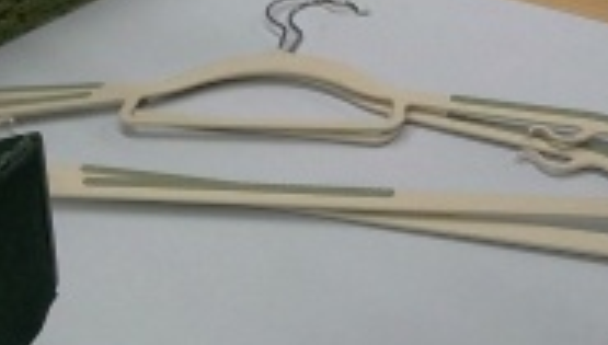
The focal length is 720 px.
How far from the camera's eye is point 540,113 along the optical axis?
366 millimetres

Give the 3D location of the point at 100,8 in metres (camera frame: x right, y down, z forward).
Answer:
(-0.147, -0.119, 0.506)

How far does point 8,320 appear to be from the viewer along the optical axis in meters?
0.084

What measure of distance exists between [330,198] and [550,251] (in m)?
0.097

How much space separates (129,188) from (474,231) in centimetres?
16.2

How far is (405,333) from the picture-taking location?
27.3 cm

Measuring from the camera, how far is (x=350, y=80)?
399 millimetres

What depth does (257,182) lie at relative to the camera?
347mm

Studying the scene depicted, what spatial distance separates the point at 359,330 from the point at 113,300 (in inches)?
4.01

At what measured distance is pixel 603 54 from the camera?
0.405m

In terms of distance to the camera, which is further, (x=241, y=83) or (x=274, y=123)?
(x=241, y=83)

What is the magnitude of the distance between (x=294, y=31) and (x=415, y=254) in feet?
0.674

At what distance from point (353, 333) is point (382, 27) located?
23.3 centimetres

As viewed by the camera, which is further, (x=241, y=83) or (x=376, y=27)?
(x=376, y=27)

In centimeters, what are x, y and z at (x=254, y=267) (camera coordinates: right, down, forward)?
(-2.1, 4.0, 30.4)

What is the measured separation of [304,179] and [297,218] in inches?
1.07

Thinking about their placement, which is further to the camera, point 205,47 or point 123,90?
point 205,47

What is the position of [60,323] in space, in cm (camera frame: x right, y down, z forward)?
(-9.7, 6.0, 29.1)

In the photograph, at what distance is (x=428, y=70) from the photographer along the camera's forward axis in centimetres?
40.8

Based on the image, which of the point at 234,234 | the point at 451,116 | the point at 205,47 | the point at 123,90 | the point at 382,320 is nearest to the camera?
the point at 382,320

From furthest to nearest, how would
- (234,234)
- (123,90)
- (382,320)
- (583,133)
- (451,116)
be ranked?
(123,90) → (451,116) → (583,133) → (234,234) → (382,320)

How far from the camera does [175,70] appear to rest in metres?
0.432

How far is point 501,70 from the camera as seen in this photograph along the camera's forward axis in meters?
0.401
